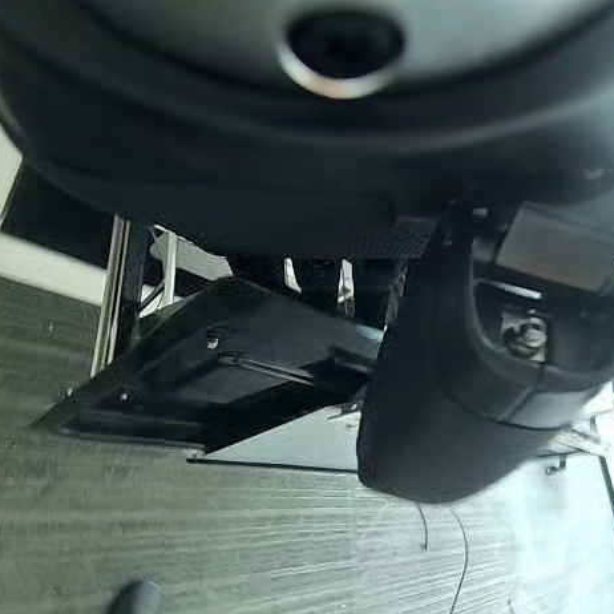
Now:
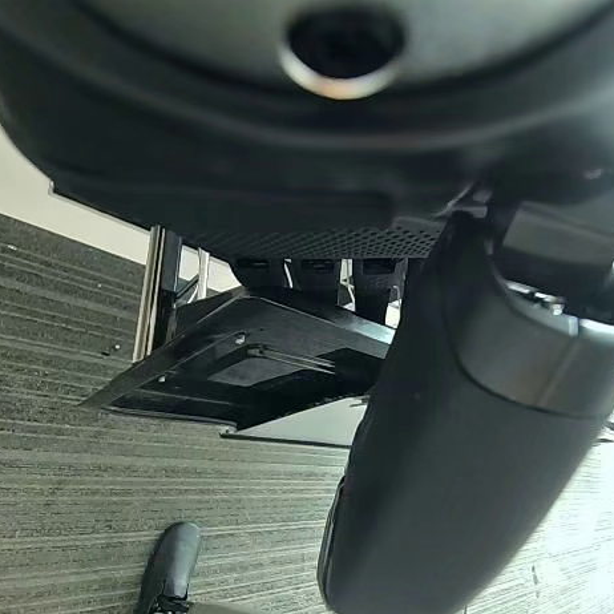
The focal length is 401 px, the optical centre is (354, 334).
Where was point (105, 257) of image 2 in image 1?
[58, 299]
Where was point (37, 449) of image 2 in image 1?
out of view
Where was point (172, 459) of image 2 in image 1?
[128, 511]
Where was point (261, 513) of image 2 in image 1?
[227, 565]
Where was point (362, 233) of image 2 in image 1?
on the gripper
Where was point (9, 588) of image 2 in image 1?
out of view
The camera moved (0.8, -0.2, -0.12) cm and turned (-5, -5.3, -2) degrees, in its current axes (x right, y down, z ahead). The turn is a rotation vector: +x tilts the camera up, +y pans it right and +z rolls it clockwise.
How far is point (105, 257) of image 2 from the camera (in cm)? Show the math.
Same point in image 1: (58, 299)
Lens distortion: small
Corrected for the turn = (58, 299) rotated by (5, 5.3, 2) degrees = (111, 257)
Shift in x = 111 - 105 = 6 px, too small to triangulate
Depth by eye ≈ 65.2 cm
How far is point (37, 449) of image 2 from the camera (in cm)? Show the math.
Same point in image 1: out of view, so can't triangulate
Depth by eye ≈ 54.4 cm
